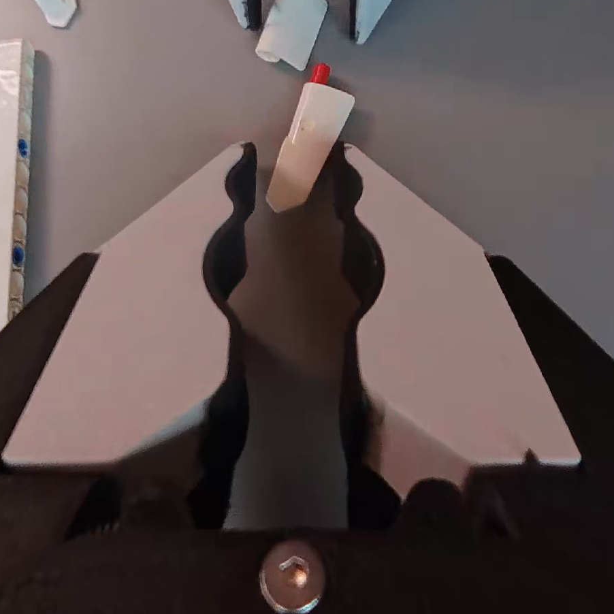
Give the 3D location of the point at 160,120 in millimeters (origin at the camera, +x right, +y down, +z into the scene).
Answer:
(-44, -57, 155)

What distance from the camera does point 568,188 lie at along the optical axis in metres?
0.147

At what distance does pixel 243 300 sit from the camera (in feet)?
0.497

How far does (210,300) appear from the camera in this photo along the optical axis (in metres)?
0.086

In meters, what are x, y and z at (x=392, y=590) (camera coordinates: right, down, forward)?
(0.008, 0.024, 0.055)

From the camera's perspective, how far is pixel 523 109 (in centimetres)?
14.8

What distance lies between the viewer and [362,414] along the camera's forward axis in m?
0.076

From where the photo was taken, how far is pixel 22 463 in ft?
0.221

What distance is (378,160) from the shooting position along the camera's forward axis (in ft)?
0.494

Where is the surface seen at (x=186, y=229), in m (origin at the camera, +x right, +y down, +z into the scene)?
(-0.022, -0.016, 0.100)

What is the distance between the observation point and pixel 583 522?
0.212 feet

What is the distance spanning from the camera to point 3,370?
0.251 feet
